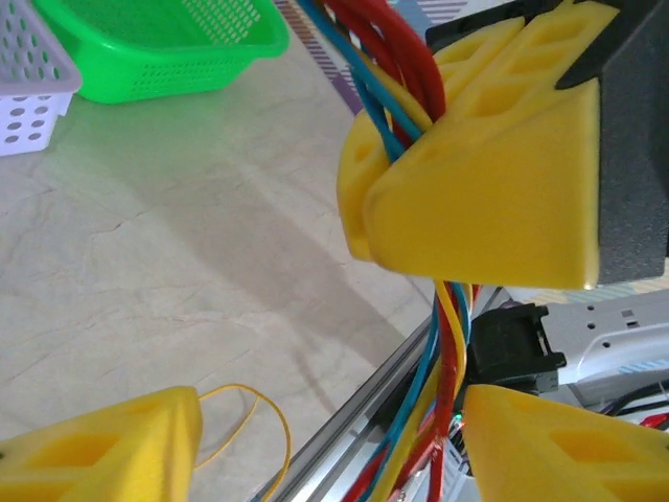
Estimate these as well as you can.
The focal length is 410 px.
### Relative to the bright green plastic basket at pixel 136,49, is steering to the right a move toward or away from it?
away from

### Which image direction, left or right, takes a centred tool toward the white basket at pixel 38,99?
left

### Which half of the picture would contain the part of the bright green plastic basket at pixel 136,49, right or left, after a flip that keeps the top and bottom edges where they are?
right

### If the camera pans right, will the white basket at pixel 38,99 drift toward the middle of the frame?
no

